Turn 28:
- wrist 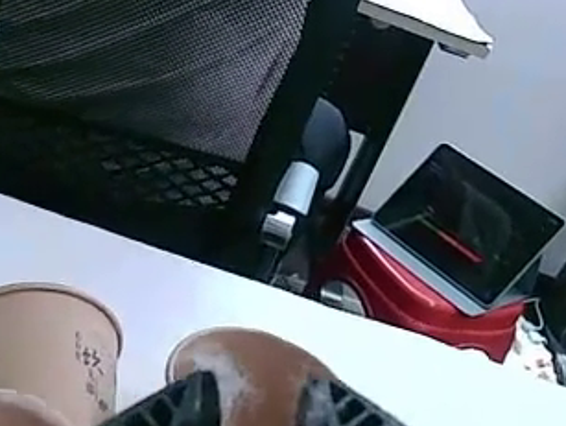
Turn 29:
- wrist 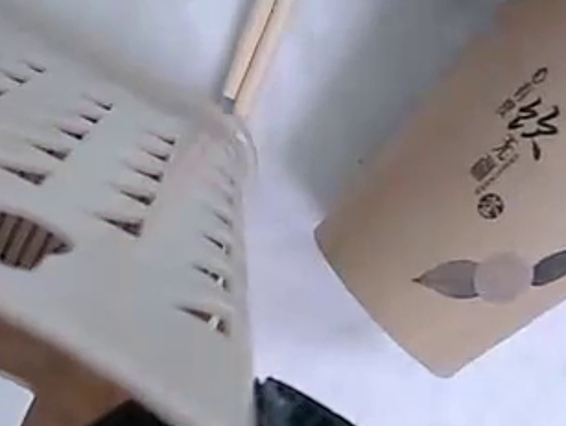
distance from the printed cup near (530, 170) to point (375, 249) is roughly 4.0cm
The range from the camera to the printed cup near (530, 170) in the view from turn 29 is 18.5cm.
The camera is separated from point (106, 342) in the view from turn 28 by 32.4cm.
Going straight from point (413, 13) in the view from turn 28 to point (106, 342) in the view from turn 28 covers 111.0cm.
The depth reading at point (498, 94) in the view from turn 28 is 190.4cm.
